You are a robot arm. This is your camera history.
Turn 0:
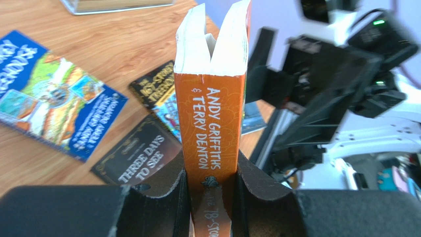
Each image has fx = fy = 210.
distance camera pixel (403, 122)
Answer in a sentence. Measured from the camera, pixel (403, 122) is 17.5 in away.
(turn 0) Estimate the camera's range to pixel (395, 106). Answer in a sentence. From the lens, pixel (395, 106) is about 12.2 in away.
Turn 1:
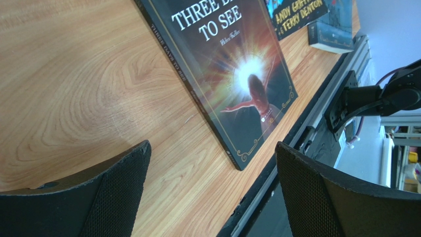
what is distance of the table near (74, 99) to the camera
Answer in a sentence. In this image, the depth of the table near (74, 99) is roughly 5.4 in.
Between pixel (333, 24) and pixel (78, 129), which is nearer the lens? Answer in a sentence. In this photo, of pixel (78, 129) and pixel (333, 24), the one closer to the camera is pixel (78, 129).
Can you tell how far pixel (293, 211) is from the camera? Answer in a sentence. Relative to the camera, pixel (293, 211) sits at a depth of 4.5 in.
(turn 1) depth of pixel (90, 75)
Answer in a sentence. Pixel (90, 75) has a depth from the camera of 5.7 in.
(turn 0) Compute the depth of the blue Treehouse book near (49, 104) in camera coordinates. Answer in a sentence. The depth at the blue Treehouse book near (49, 104) is 12.6 in.
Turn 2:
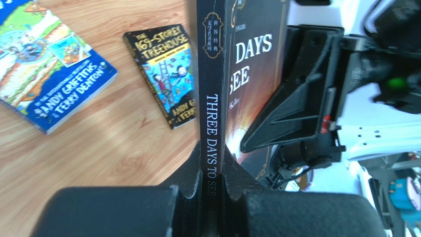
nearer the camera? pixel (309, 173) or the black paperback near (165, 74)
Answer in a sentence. Of the two, pixel (309, 173) and the black paperback near (165, 74), the one nearest the camera is the black paperback near (165, 74).
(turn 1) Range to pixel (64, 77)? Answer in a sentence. The depth of pixel (64, 77) is 5.3 in.
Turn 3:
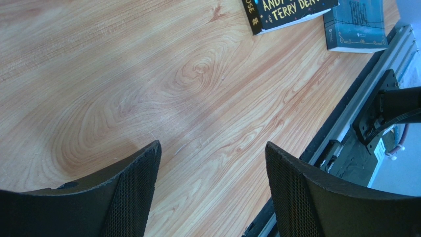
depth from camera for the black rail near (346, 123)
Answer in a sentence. From the lens, the black rail near (346, 123) is about 13.6 in away.
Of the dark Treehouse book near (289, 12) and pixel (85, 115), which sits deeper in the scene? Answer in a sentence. Of the dark Treehouse book near (289, 12) and pixel (85, 115), the more distant from the viewpoint is the dark Treehouse book near (289, 12).
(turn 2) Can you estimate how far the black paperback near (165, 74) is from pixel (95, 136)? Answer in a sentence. The distance separating pixel (95, 136) and the black paperback near (165, 74) is roughly 6.6 in.
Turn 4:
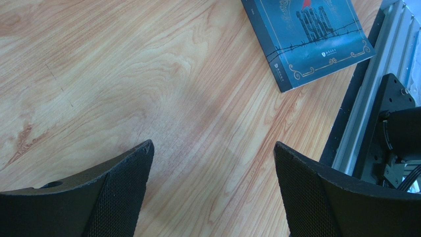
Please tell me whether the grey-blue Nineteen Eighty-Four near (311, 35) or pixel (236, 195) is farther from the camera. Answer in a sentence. Between the grey-blue Nineteen Eighty-Four near (311, 35) and pixel (236, 195), the greater distance from the camera belongs to the grey-blue Nineteen Eighty-Four near (311, 35).
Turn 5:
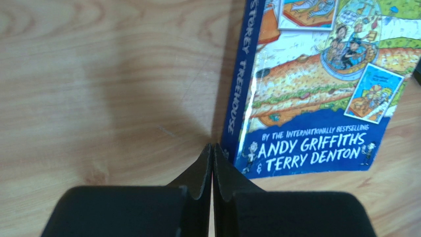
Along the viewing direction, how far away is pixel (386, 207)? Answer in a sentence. Pixel (386, 207) has a depth from the camera of 11.8 in.
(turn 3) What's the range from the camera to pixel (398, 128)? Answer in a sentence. Measured from the camera, pixel (398, 128) is 17.8 in away.
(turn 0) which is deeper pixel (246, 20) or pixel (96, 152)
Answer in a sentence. Of pixel (246, 20) and pixel (96, 152), the more remote from the camera is pixel (96, 152).
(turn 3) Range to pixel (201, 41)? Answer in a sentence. The depth at pixel (201, 41) is 8.3 in.
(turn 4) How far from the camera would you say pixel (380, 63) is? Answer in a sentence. The camera is separated from pixel (380, 63) by 12.8 in.
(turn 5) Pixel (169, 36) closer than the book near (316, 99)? yes
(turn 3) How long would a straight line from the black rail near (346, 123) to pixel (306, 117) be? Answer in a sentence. The distance of the black rail near (346, 123) from pixel (306, 117) is about 4.1 in.
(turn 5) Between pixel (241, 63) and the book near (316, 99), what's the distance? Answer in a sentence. The distance from pixel (241, 63) to the book near (316, 99) is 2.2 in.
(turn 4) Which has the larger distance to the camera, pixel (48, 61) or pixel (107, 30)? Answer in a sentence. Between pixel (48, 61) and pixel (107, 30), the greater distance from the camera belongs to pixel (107, 30).
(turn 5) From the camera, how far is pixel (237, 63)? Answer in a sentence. Seen from the camera, pixel (237, 63) lies at a depth of 5.3 in.
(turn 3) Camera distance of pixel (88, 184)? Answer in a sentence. Pixel (88, 184) is at a depth of 3.0 in.
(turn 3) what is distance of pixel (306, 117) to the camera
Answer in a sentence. The distance from the camera to pixel (306, 117) comes out to 11.6 in.
